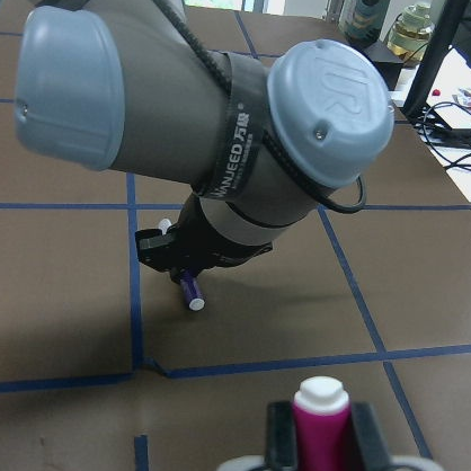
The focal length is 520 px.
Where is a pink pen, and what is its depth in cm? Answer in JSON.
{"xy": [320, 406], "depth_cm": 13.9}
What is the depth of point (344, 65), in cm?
28.6
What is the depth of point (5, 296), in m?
0.499
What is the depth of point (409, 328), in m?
0.562
